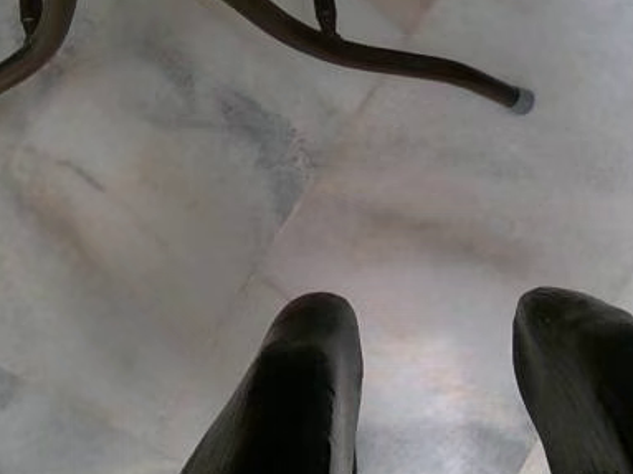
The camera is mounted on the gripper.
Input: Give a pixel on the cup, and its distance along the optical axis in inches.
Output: I'd need a view that shows the cup, and this one doesn't.
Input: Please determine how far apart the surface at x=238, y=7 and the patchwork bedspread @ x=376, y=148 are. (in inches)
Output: This image doesn't seem to have a patchwork bedspread in it.
